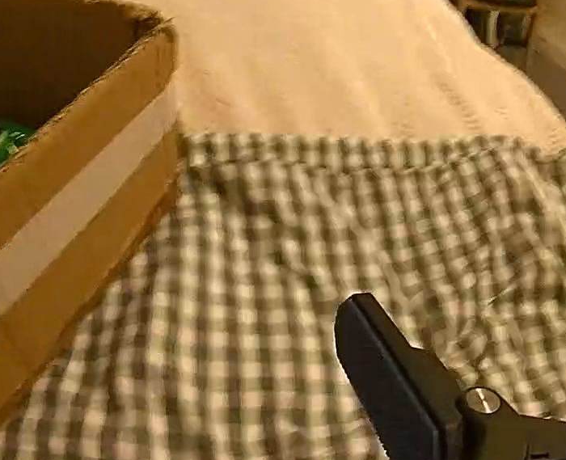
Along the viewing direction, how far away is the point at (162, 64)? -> About 27.1 centimeters
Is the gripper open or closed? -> I can't tell for sure, because only one of its fingers is in view.
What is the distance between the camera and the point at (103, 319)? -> About 29.8 centimeters
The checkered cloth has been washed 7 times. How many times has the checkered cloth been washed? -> The checkered cloth has been washed 7 times.
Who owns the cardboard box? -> Can't tell from the photo.
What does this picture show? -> A black gripper finger is over a wrinkled checkered cloth on a pale beige covering, with an open cardboard box holding something green on the left.
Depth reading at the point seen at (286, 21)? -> About 53.4 centimeters
